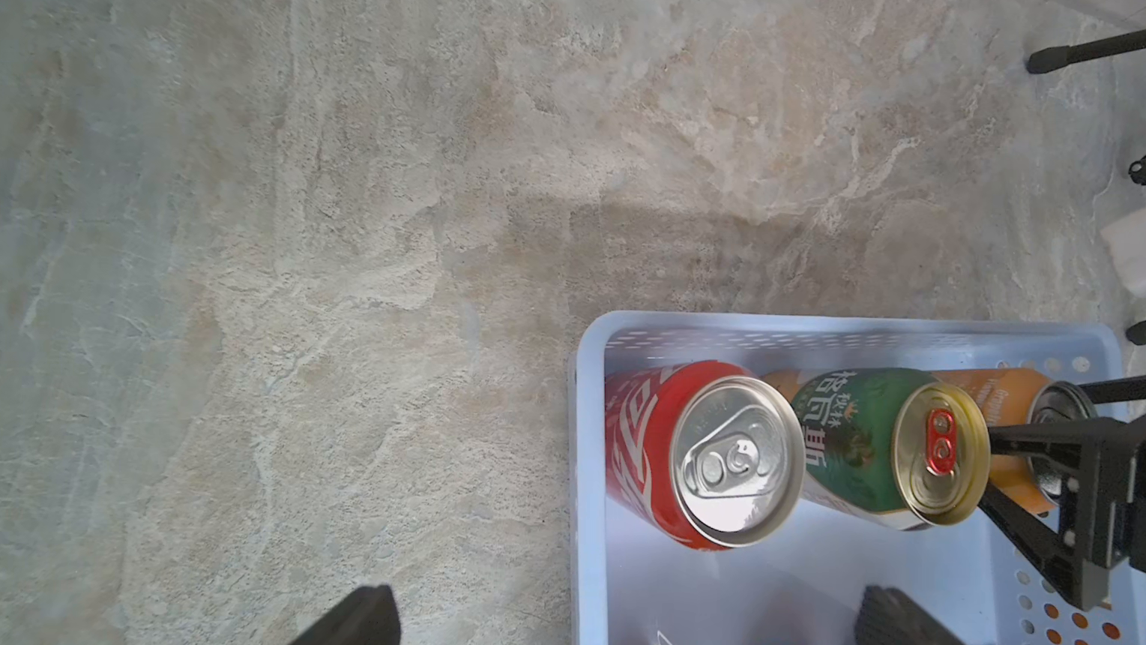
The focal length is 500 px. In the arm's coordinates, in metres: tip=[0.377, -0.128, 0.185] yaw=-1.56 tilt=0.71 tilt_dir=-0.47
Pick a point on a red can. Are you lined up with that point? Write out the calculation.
Red can: at (702, 430)
Where the gripper would land if it went straight down: (506, 478)
Gap right in the picture ≈ 0.049 m
Gap up in the picture ≈ 0.025 m
Picture right, in the arm's axes = (cos(yaw), sin(yaw)) = (cos(-1.56), sin(-1.56)) = (0.011, -1.000)
Picture up, in the arm's axes = (-sin(yaw), cos(yaw)) = (1.000, 0.011)
Move = gap right · picture right + gap up · picture up = 0.049 · (0.011, -1.000) + 0.025 · (1.000, 0.011) = (0.026, -0.049) m
Target = tip + move = (0.377, -0.128) + (0.026, -0.049) = (0.403, -0.177) m
Length of the move = √(0.026² + (-0.049)²) = 0.055 m
Lined up (within 0.02 m)? 0.055 ≥ 0.02, so no
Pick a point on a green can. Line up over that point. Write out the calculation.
Green can: at (897, 436)
Where the gripper would land if it went straight down: (506, 478)
Gap right in the picture ≈ 0.131 m
Gap up in the picture ≈ 0.022 m
Picture right, in the arm's axes = (cos(yaw), sin(yaw)) = (cos(-1.56), sin(-1.56)) = (0.011, -1.000)
Picture up, in the arm's axes = (-sin(yaw), cos(yaw)) = (1.000, 0.011)
Move = gap right · picture right + gap up · picture up = 0.131 · (0.011, -1.000) + 0.022 · (1.000, 0.011) = (0.023, -0.131) m
Target = tip + move = (0.377, -0.128) + (0.023, -0.131) = (0.400, -0.259) m
Length of the move = √(0.023² + (-0.131)²) = 0.133 m
Lined up before moving (within 0.02 m)? 0.133 ≥ 0.02, so no
